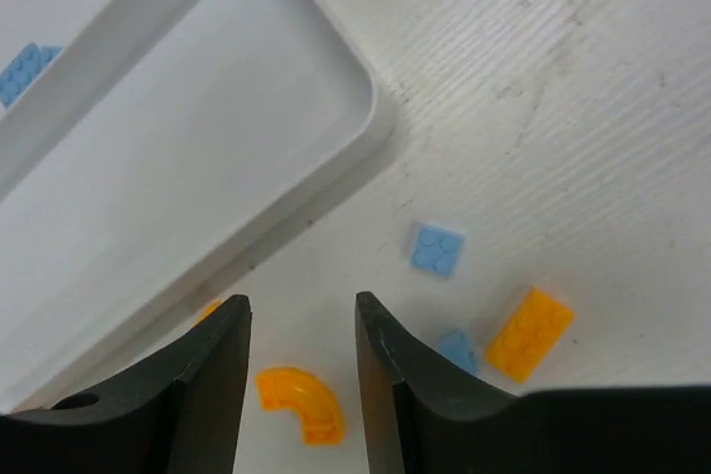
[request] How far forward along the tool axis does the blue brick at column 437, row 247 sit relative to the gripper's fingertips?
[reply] Approx. 4.0cm
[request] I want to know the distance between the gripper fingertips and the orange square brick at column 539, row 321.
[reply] Approx. 8.7cm
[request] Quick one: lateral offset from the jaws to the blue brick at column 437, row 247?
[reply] Right by 5.0cm
